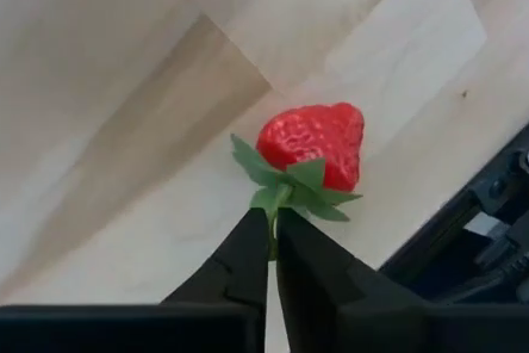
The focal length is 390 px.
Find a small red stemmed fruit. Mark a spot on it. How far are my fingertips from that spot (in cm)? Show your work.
Where the fingertips would meet: pixel (278, 228), depth ≈ 11.0 cm
Small red stemmed fruit: pixel (302, 162), depth ≈ 11.5 cm
Ahead = object depth - fingertip depth = 11.5 - 11.0 = 0.5 cm
Right of the fingertips ≈ 0.8 cm
Down from the fingertips ≈ -1.9 cm
Total distance = √(ahead² + right² + down²) = √(0.5² + 0.8² + (-1.9)²) = 2.1 cm
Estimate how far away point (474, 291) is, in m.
0.15
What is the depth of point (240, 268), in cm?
6.9
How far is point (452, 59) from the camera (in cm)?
14.0
